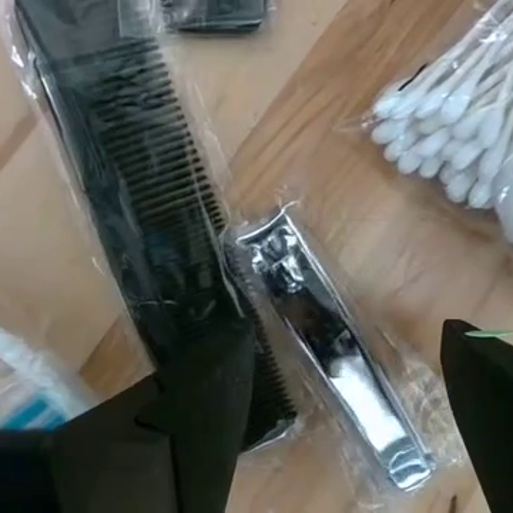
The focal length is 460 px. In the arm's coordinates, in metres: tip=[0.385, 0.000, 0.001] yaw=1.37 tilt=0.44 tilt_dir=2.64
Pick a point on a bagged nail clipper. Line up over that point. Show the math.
Bagged nail clipper: pixel (327, 349)
Going straight down, the gripper lands at: (343, 334)
Offset right in the image ≈ -0.004 m
Offset up in the image ≈ -0.004 m
Image right, in the arm's axes = (cos(yaw), sin(yaw)) = (cos(1.37), sin(1.37)) = (0.199, 0.980)
Image up, in the arm's axes = (-sin(yaw), cos(yaw)) = (-0.980, 0.199)
Move = offset right × image right + offset up × image up = -0.004 × (0.199, 0.980) + (-0.004) × (-0.980, 0.199) = (0.003, -0.005) m
New position = tip + move = (0.385, 0.000) + (0.003, -0.005) = (0.388, -0.005) m
Distance to move = √(0.003² + (-0.005)²) = 0.006 m
Lined up already (within 0.02 m)? 0.006 < 0.02, so yes
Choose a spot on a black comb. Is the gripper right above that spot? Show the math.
Black comb: pixel (157, 214)
Going straight down, the gripper lands at: (343, 334)
Offset right in the image ≈ -0.047 m
Offset up in the image ≈ 0.030 m
Image right, in the arm's axes = (cos(yaw), sin(yaw)) = (cos(1.37), sin(1.37)) = (0.199, 0.980)
Image up, in the arm's axes = (-sin(yaw), cos(yaw)) = (-0.980, 0.199)
Move = offset right × image right + offset up × image up = -0.047 × (0.199, 0.980) + 0.030 × (-0.980, 0.199) = (-0.039, -0.040) m
New position = tip + move = (0.385, 0.000) + (-0.039, -0.040) = (0.346, -0.040) m
Distance to move = √((-0.039)² + (-0.040)²) = 0.056 m
Lined up (within 0.02 m)? 0.056 ≥ 0.02, so no
